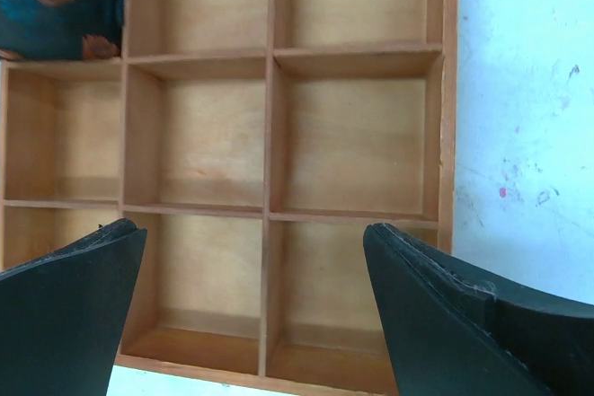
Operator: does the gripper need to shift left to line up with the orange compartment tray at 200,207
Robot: Yes
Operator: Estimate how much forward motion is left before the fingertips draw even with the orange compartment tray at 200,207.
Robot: 56mm
